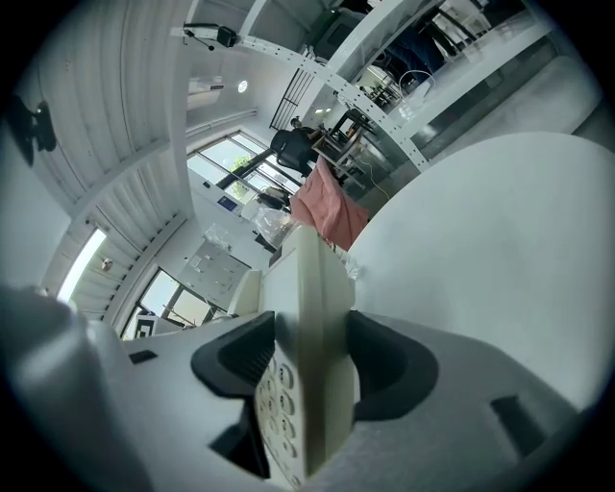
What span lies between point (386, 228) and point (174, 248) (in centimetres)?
375.5

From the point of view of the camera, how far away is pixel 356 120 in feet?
7.60

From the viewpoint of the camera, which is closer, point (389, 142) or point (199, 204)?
point (389, 142)

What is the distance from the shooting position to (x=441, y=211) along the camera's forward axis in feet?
0.55

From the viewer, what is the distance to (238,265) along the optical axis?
2.62 meters

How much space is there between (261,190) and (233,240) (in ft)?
7.07

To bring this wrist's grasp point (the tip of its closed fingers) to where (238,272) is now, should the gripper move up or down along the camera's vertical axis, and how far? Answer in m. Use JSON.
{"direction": "down", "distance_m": 0.524}

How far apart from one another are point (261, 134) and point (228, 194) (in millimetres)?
3875

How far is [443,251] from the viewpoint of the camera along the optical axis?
142 millimetres

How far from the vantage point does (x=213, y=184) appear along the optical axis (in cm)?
343.3

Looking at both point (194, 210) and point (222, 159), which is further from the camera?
point (222, 159)

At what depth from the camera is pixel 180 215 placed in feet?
8.61

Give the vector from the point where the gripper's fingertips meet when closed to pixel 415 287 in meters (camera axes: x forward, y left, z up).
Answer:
(0.048, -0.140, -0.004)

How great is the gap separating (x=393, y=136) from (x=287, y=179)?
549.5 centimetres

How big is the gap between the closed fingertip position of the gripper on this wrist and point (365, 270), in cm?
18.3

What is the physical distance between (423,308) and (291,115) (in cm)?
766.6

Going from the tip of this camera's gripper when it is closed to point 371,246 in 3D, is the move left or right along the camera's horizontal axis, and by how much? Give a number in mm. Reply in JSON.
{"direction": "right", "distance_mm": 129}

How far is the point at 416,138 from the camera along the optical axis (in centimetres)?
92.9

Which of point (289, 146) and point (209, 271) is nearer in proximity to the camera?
point (289, 146)

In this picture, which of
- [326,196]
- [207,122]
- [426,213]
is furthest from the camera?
[207,122]

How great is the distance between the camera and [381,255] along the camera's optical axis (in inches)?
9.37

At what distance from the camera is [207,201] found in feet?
10.45

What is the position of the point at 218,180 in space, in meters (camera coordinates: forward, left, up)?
(3.849, 2.814, 1.917)

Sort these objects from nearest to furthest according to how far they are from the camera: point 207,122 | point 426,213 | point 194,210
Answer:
point 426,213, point 194,210, point 207,122

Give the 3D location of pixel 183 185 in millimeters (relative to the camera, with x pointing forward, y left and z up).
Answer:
(2000, 2257, 1004)

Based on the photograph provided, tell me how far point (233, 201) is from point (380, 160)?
3664 millimetres

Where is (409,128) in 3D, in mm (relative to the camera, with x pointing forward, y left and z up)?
(401, -381, 435)
